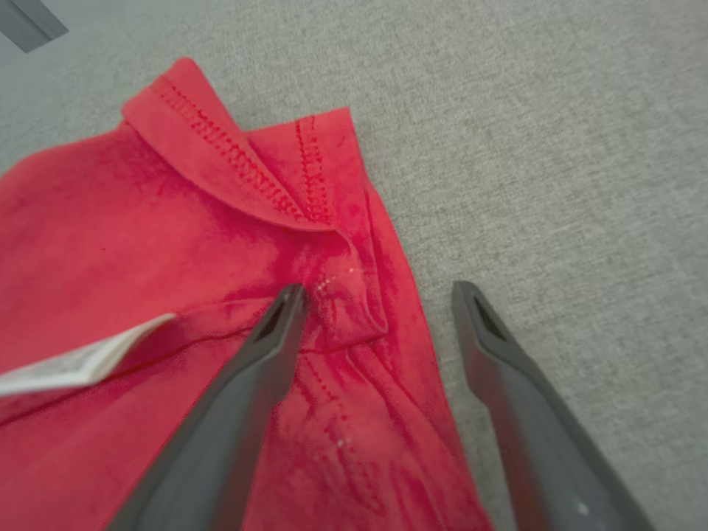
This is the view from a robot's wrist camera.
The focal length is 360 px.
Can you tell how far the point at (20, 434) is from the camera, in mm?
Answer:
108
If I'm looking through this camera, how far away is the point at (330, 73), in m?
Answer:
0.145
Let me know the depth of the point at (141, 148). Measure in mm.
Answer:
112
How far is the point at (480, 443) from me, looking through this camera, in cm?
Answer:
8.7
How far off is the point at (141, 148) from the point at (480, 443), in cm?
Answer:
12.6
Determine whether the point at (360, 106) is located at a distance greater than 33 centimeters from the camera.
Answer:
No.
